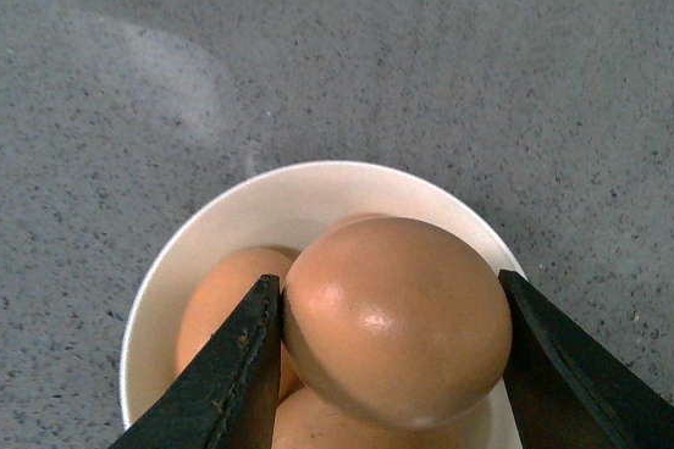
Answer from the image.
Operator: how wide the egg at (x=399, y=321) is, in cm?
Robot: 4.1 cm
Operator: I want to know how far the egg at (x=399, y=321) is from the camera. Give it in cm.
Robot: 8.0 cm
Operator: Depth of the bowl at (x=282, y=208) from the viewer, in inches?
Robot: 6.7 in
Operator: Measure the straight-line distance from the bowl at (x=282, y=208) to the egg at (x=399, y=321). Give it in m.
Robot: 0.095 m
